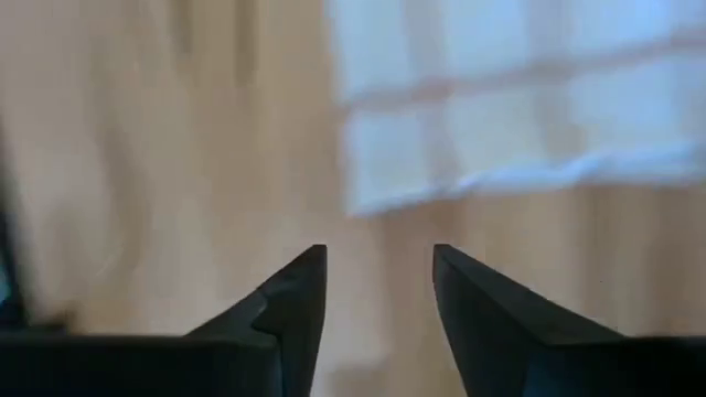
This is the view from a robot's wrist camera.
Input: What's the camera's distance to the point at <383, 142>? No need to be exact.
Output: about 0.17 m
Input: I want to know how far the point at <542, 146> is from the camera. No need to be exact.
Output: about 0.17 m
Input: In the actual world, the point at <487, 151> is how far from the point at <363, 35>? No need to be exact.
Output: about 0.08 m
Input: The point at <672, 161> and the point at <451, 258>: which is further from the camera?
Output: the point at <672, 161>
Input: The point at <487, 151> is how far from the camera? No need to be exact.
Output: about 0.17 m
